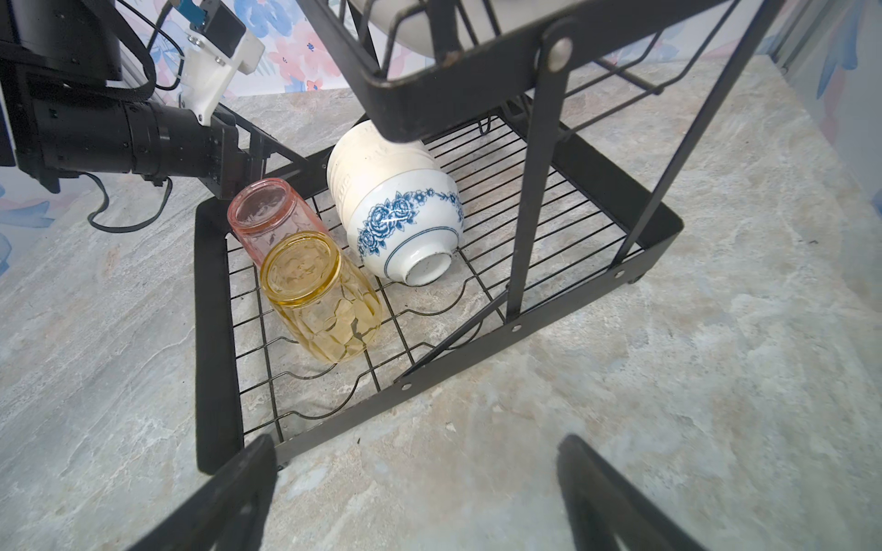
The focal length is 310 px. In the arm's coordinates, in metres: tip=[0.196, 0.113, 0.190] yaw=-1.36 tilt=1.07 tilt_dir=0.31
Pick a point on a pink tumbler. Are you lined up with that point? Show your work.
Pink tumbler: pixel (267, 210)
Going straight down, the gripper lands at: (455, 480)
Error right in the picture ≈ -0.143 m
Error up in the picture ≈ 0.188 m
Picture right, in the arm's axes = (cos(yaw), sin(yaw)) = (cos(-1.36), sin(-1.36)) = (0.209, -0.978)
Picture up, in the arm's axes = (-sin(yaw), cos(yaw)) = (0.978, 0.209)
Move = error right × picture right + error up × picture up = -0.143 × (0.209, -0.978) + 0.188 × (0.978, 0.209) = (0.154, 0.179) m
Goal = tip + move = (0.196, 0.113) + (0.154, 0.179) = (0.350, 0.292) m
Distance to move = √(0.154² + 0.179²) = 0.236 m
Lined up (within 0.02 m)? 0.236 ≥ 0.02, so no
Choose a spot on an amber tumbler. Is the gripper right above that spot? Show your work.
Amber tumbler: pixel (315, 295)
Going straight down, the gripper lands at: (455, 480)
Error right in the picture ≈ -0.087 m
Error up in the picture ≈ 0.106 m
Picture right, in the arm's axes = (cos(yaw), sin(yaw)) = (cos(-1.36), sin(-1.36)) = (0.209, -0.978)
Picture up, in the arm's axes = (-sin(yaw), cos(yaw)) = (0.978, 0.209)
Move = error right × picture right + error up × picture up = -0.087 × (0.209, -0.978) + 0.106 × (0.978, 0.209) = (0.085, 0.107) m
Goal = tip + move = (0.196, 0.113) + (0.085, 0.107) = (0.281, 0.220) m
Distance to move = √(0.085² + 0.107²) = 0.137 m
Lined up (within 0.02 m)? 0.137 ≥ 0.02, so no
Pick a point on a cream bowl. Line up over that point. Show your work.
Cream bowl: pixel (372, 162)
Going straight down, the gripper lands at: (455, 480)
Error right in the picture ≈ -0.047 m
Error up in the picture ≈ 0.219 m
Picture right, in the arm's axes = (cos(yaw), sin(yaw)) = (cos(-1.36), sin(-1.36)) = (0.209, -0.978)
Picture up, in the arm's axes = (-sin(yaw), cos(yaw)) = (0.978, 0.209)
Move = error right × picture right + error up × picture up = -0.047 × (0.209, -0.978) + 0.219 × (0.978, 0.209) = (0.204, 0.092) m
Goal = tip + move = (0.196, 0.113) + (0.204, 0.092) = (0.400, 0.205) m
Distance to move = √(0.204² + 0.092²) = 0.224 m
Lined up before moving (within 0.02 m)? 0.224 ≥ 0.02, so no
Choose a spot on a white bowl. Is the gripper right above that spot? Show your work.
White bowl: pixel (405, 224)
Going straight down, the gripper lands at: (455, 480)
Error right in the picture ≈ -0.021 m
Error up in the picture ≈ 0.167 m
Picture right, in the arm's axes = (cos(yaw), sin(yaw)) = (cos(-1.36), sin(-1.36)) = (0.209, -0.978)
Picture up, in the arm's axes = (-sin(yaw), cos(yaw)) = (0.978, 0.209)
Move = error right × picture right + error up × picture up = -0.021 × (0.209, -0.978) + 0.167 × (0.978, 0.209) = (0.159, 0.055) m
Goal = tip + move = (0.196, 0.113) + (0.159, 0.055) = (0.355, 0.168) m
Distance to move = √(0.159² + 0.055²) = 0.168 m
Lined up (within 0.02 m)? 0.168 ≥ 0.02, so no
